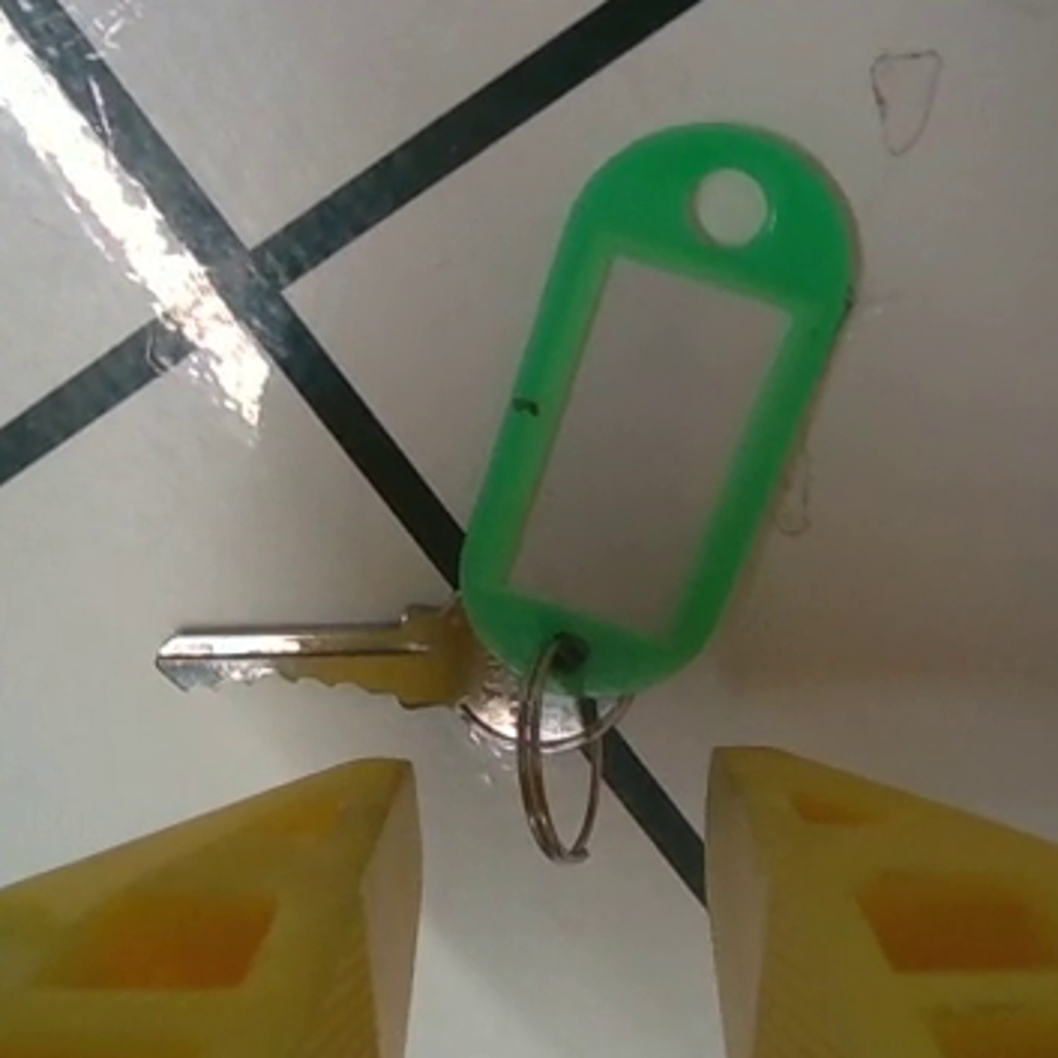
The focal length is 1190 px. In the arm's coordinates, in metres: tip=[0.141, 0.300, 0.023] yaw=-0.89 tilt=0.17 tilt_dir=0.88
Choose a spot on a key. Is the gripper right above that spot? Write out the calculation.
Key: at (298, 660)
Spot straight below the gripper: (563, 759)
Gap right in the picture: about -0.023 m
Gap up in the picture: about 0.006 m
Picture right, in the arm's axes = (cos(yaw), sin(yaw)) = (cos(-0.89), sin(-0.89)) = (0.629, -0.777)
Picture up, in the arm's axes = (-sin(yaw), cos(yaw)) = (0.777, 0.629)
Move = gap right * picture right + gap up * picture up = -0.023 * (0.629, -0.777) + 0.006 * (0.777, 0.629) = (-0.010, 0.022) m
Target = tip + move = (0.141, 0.300) + (-0.010, 0.022) = (0.131, 0.322) m
Distance to move = sqrt((-0.010)^2 + 0.022^2) = 0.024 m
Lined up (within 0.02 m)? 0.024 >= 0.02, so no
